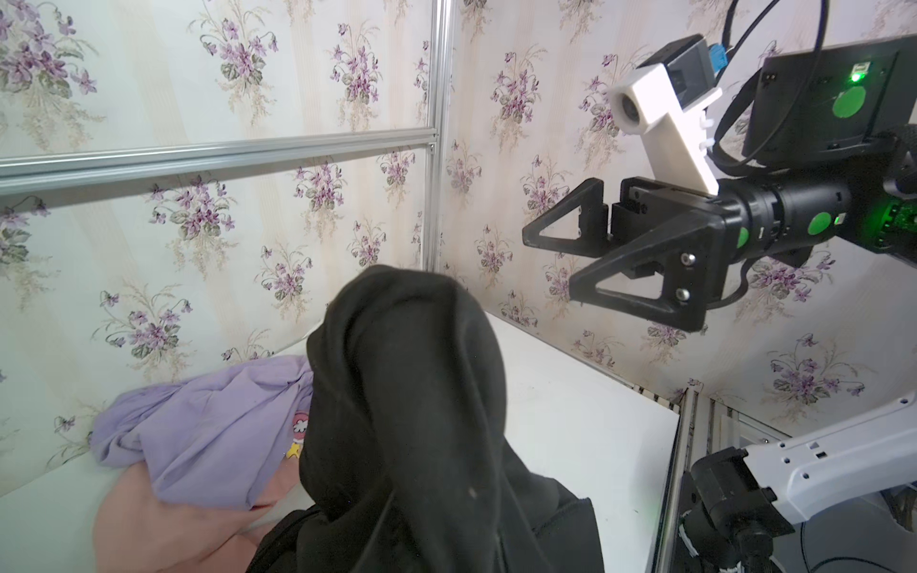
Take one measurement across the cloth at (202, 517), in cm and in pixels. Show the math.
Physical span: about 18.8 cm
Endpoints: (96, 519), (261, 516)
Span in the image = sqrt((261 - 96)^2 + (519 - 516)^2) = 165 px
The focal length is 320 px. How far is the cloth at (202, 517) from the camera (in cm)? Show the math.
Distance = focal length * physical span / span in the image = 320 * 18.8 / 165 = 36.5 cm
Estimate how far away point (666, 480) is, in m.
0.53
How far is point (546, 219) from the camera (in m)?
0.28
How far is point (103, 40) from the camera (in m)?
0.41
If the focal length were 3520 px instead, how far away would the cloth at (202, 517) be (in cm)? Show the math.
Distance = focal length * physical span / span in the image = 3520 * 18.8 / 165 = 401.1 cm
